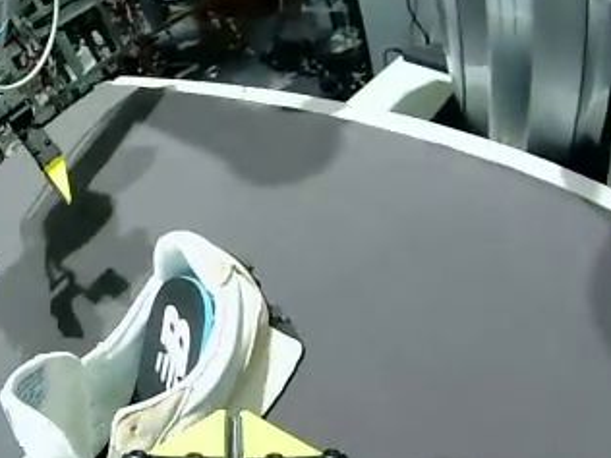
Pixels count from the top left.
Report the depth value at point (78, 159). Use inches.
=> 24.3 in.
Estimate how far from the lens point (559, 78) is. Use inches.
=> 21.4 in.
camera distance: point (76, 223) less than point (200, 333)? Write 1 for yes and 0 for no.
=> 0
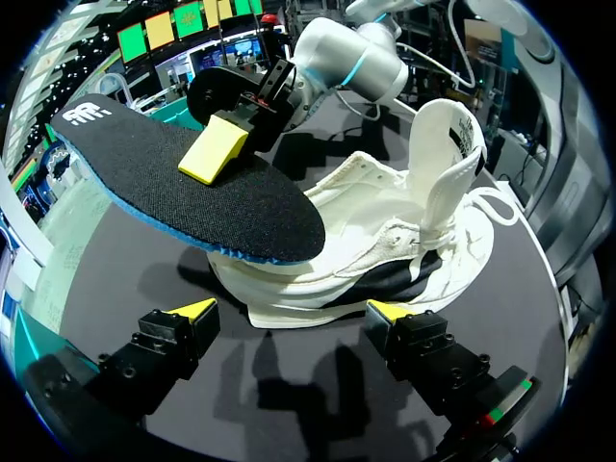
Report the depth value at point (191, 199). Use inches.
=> 3.4 in.
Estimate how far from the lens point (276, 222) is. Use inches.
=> 4.3 in.
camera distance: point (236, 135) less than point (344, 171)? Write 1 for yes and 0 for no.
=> 1
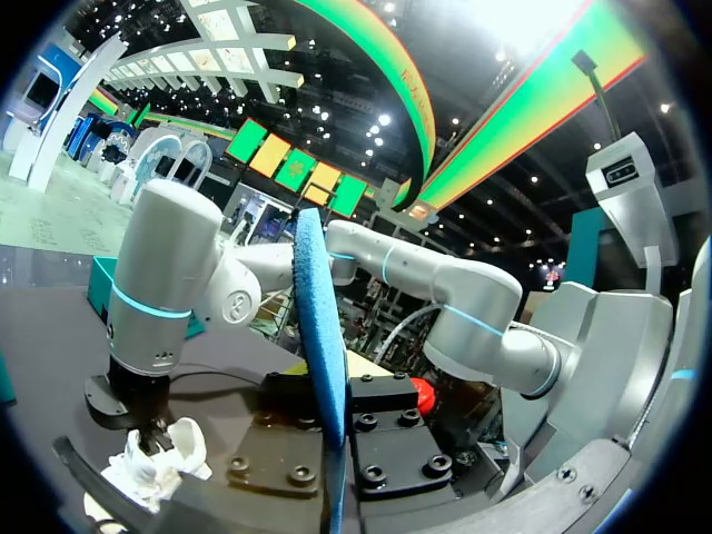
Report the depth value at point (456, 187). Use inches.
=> 204.8 in.
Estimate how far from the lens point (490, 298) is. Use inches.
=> 11.9 in.
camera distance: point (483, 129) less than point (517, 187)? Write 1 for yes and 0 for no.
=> 1
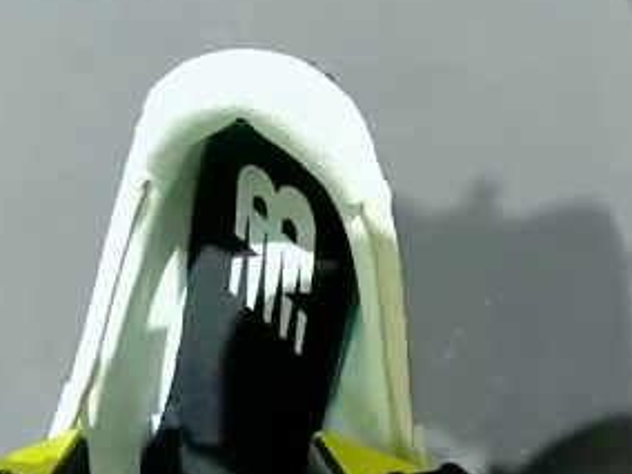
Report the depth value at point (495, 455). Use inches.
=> 7.9 in.
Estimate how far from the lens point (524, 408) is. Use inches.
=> 8.0 in.
